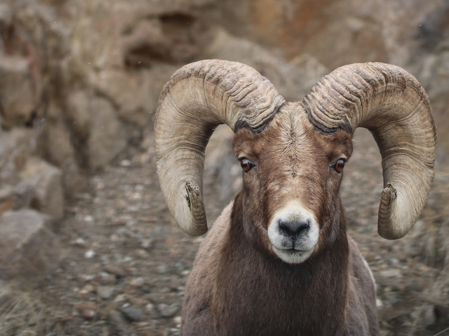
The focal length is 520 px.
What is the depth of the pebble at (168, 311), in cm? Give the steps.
Endpoints: (157, 308), (179, 308)
True size ≈ 27.5 cm
Size in pixels = 179 − 157 = 22 px
Depth = focal length × true size ÷ size in pixels = 520 × 27.5 ÷ 22 = 650.0 cm
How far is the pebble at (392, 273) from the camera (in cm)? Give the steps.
Endpoints: (379, 273), (401, 273)
True size ≈ 31.5 cm
Size in pixels = 401 − 379 = 22 px
Depth = focal length × true size ÷ size in pixels = 520 × 31.5 ÷ 22 = 744.5 cm
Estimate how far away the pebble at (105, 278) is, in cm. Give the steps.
Endpoints: (98, 278), (116, 278)
True size ≈ 25.1 cm
Size in pixels = 116 − 98 = 18 px
Depth = focal length × true size ÷ size in pixels = 520 × 25.1 ÷ 18 = 725.1 cm
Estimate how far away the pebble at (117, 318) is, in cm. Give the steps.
Endpoints: (109, 311), (125, 326)
True size ≈ 26.1 cm
Size in pixels = √((125 − 109)² + (326 − 311)²) = 22 px
Depth = focal length × true size ÷ size in pixels = 520 × 26.1 ÷ 22 = 616.9 cm
